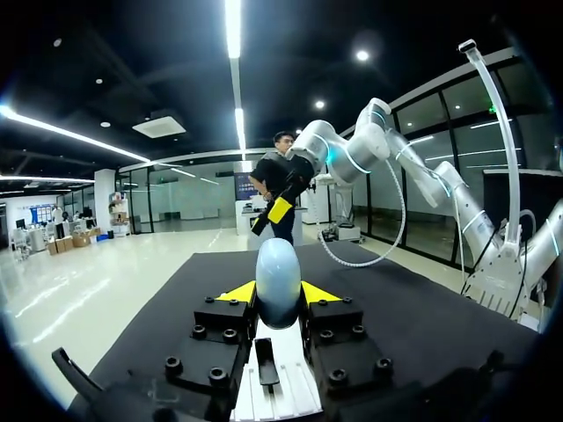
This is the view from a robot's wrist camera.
Which one's nearer, point (194,231) or point (155,104)?
=> Point (155,104).
How far is point (260,82) from where the picture was taken, in metres?
=> 2.34 meters.
From the camera, how far is point (353,106), in metres?
=> 3.10 meters.
Tell me how far into the scene point (187,106) sits, measured from the camera. (Unit: metres)
=> 2.68 meters.
What's the depth to point (286,115), in metres?
=> 3.57 meters.
Find the depth of point (141,249). (Unit: metres)
=> 2.95 meters.
